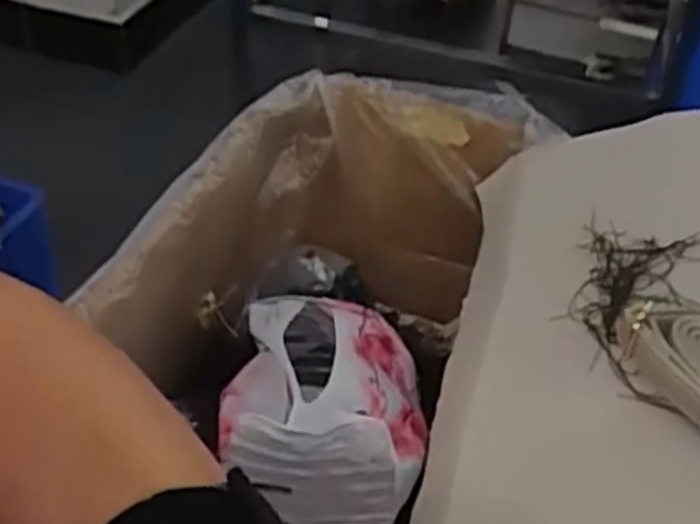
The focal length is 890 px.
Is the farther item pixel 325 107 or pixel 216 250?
pixel 325 107

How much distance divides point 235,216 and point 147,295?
122 millimetres

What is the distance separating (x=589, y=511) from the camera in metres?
0.334

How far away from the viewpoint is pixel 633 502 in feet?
1.082

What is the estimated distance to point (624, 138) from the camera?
23.00 inches

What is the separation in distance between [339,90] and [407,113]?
0.169 feet

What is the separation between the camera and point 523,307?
466 millimetres

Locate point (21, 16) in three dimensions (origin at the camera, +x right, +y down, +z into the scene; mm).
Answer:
(-732, -546, 2038)

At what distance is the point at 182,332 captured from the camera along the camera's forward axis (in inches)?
23.64

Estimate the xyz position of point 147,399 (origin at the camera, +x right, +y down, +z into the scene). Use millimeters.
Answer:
(-60, 41, 268)

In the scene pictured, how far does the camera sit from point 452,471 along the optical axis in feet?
1.323

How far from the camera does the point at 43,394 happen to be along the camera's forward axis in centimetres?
26.1

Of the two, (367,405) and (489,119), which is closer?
(367,405)

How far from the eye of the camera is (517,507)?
356mm

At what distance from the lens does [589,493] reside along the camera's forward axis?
340 mm

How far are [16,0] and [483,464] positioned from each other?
1924 mm

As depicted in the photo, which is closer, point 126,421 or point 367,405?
point 126,421

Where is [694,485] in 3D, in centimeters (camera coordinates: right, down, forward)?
(13.1, 8.4, 33.1)

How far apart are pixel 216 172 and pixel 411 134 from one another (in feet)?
0.549

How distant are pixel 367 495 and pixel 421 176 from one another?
288 mm

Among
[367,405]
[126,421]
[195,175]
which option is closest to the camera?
[126,421]

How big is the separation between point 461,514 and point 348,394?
0.105 m

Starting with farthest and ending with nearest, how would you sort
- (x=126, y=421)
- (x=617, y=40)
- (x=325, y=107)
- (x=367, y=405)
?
(x=617, y=40) > (x=325, y=107) > (x=367, y=405) > (x=126, y=421)
